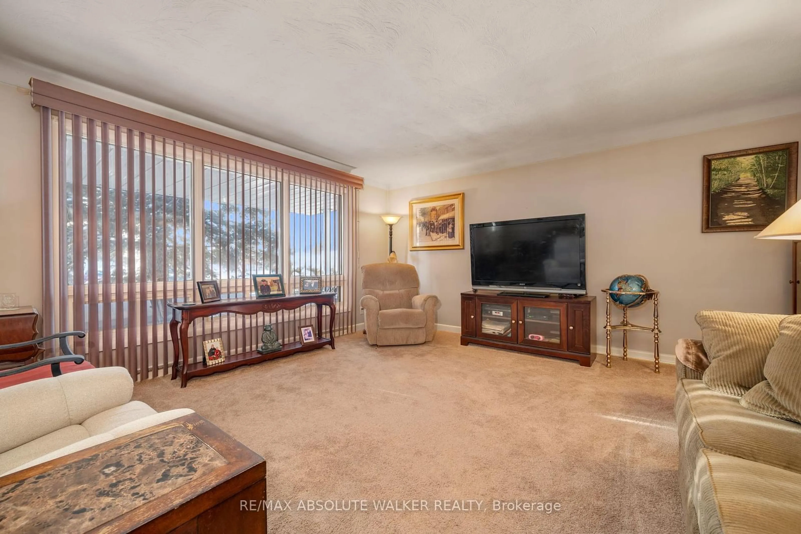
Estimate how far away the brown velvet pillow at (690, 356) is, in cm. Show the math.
Opposite edges: (695, 339), (695, 371)
True span ≈ 16.2 cm
Span in the image = 371 − 339 = 32 px
Focal length ≈ 330 px
Distance = focal length × true span ÷ span in the image = 330 × 16.2 ÷ 32 = 167.1 cm
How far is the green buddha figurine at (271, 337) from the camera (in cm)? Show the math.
Opposite edges: (268, 323), (268, 353)
True span ≈ 31.3 cm
Span in the image = 353 − 323 = 30 px
Distance = focal length × true span ÷ span in the image = 330 × 31.3 ÷ 30 = 344.3 cm
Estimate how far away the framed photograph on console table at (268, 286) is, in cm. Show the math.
Opposite edges: (253, 285), (284, 285)
True span ≈ 32.4 cm
Span in the image = 284 − 253 = 31 px
Distance = focal length × true span ÷ span in the image = 330 × 32.4 ÷ 31 = 344.9 cm
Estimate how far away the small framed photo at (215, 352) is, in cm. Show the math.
Opposite edges: (211, 339), (216, 364)
True span ≈ 24.0 cm
Span in the image = √((216 − 211)² + (364 − 339)²) = 25 px
Distance = focal length × true span ÷ span in the image = 330 × 24.0 ÷ 25 = 316.8 cm
